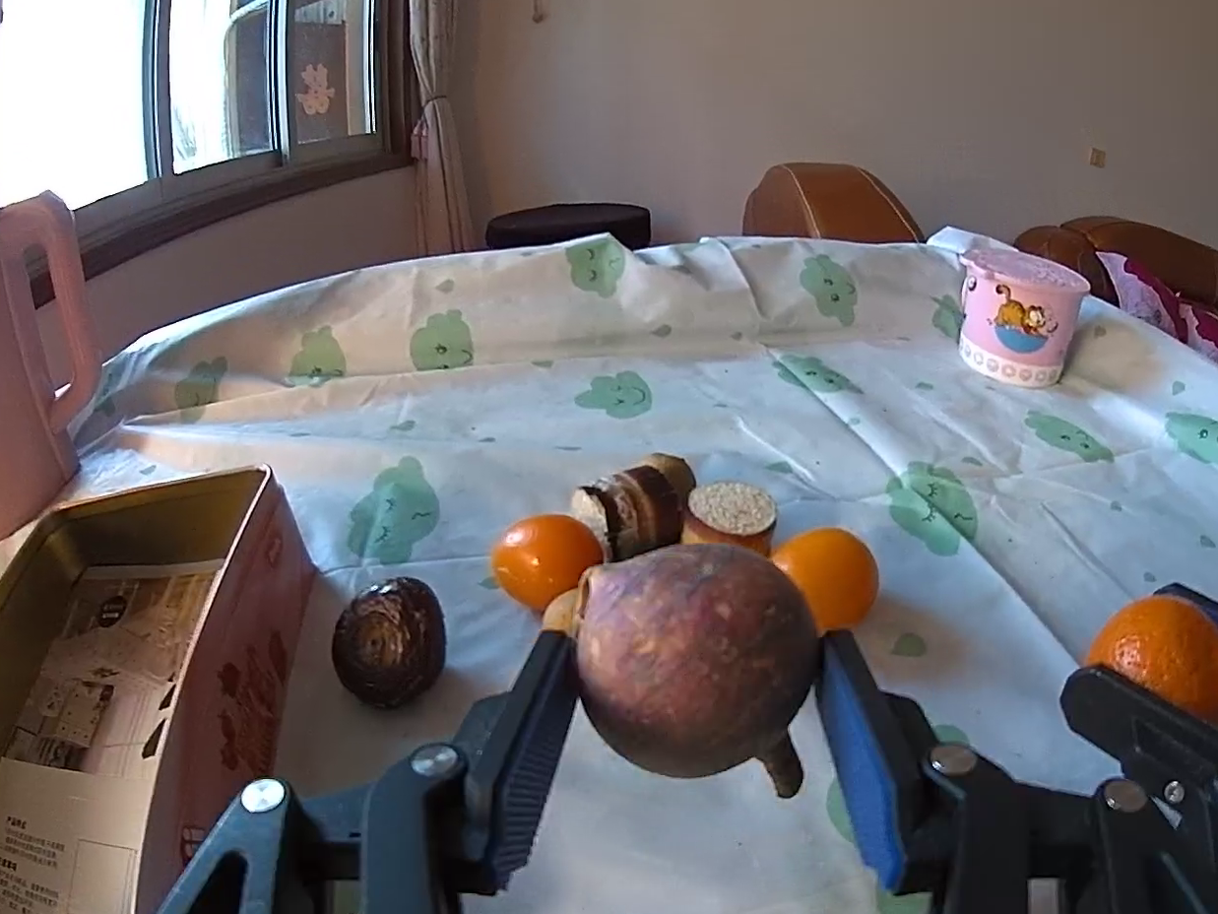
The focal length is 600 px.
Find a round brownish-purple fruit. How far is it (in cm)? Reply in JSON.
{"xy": [700, 675], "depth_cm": 9.7}
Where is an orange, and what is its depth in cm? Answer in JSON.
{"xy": [1166, 656], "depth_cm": 10.1}
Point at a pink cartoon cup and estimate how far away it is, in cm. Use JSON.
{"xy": [1017, 321], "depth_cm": 36.7}
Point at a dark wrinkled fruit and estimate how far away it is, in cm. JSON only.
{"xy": [391, 640], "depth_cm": 15.9}
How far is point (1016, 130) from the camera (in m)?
1.994
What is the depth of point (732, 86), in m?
2.010
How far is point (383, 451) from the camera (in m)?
0.277
